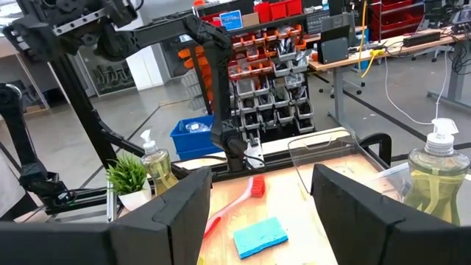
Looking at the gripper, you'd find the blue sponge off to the right in this shot.
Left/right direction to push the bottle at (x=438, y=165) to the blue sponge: left.
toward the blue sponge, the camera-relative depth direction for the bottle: farther
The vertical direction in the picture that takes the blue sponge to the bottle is up.
